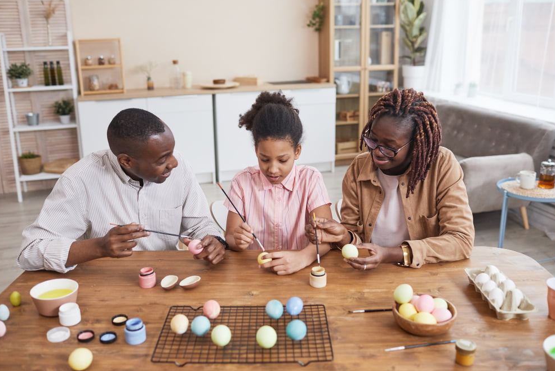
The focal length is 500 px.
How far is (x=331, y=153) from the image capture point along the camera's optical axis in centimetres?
566

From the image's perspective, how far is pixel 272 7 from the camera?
18.2 ft

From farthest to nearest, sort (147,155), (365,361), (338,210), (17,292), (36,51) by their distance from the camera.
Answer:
1. (36,51)
2. (338,210)
3. (147,155)
4. (17,292)
5. (365,361)

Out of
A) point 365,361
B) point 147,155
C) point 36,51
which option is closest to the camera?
point 365,361

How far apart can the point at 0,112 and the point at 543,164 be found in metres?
4.81

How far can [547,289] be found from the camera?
1367mm

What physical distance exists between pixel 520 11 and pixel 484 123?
43.6 inches

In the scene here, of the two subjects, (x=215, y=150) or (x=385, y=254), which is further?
(x=215, y=150)

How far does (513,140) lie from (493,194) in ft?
1.75

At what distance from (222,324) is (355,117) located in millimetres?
4845

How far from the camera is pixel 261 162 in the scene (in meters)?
1.87

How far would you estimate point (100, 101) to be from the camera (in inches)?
188

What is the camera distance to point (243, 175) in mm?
2041

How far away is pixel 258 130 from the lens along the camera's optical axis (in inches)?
73.5

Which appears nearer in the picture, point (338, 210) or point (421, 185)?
point (421, 185)

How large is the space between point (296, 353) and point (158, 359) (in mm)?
331

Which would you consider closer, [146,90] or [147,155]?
[147,155]

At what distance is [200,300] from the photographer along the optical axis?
4.88 ft

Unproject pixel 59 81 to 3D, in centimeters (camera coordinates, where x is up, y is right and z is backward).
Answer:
(101, -211, -484)

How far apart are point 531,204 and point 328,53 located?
8.73 feet

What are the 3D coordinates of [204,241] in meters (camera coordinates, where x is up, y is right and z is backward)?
(-0.19, -0.25, -1.75)

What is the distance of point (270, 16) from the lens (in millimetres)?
5564

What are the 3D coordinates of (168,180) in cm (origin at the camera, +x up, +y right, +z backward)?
(2, -45, -204)
